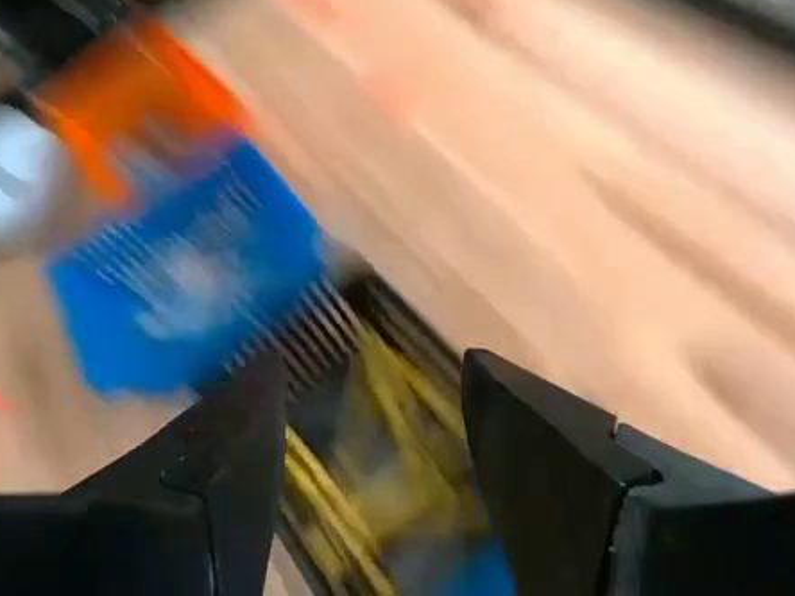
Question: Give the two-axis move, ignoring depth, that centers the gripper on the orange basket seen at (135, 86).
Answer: Translate 0.171 metres left and 0.032 metres up.

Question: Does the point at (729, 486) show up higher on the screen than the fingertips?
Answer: No.

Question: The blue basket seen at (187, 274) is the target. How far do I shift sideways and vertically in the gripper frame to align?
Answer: It's 0.108 metres left and 0.086 metres down in the gripper's frame.

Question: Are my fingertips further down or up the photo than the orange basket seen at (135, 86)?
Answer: The fingertips are further down in the photo.

